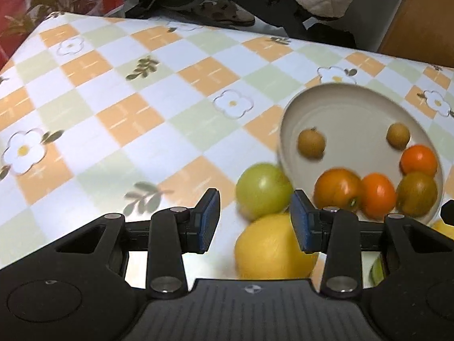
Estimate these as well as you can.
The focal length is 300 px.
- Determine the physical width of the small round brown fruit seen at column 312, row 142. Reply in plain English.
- Width-wise, the small round brown fruit seen at column 312, row 142 comes in at 3 centimeters.
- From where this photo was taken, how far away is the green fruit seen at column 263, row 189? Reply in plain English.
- From the viewpoint of this photo, the green fruit seen at column 263, row 189 is 23 centimeters away.
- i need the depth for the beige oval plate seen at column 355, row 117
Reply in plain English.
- From the lens, the beige oval plate seen at column 355, row 117 is about 35 centimeters away.
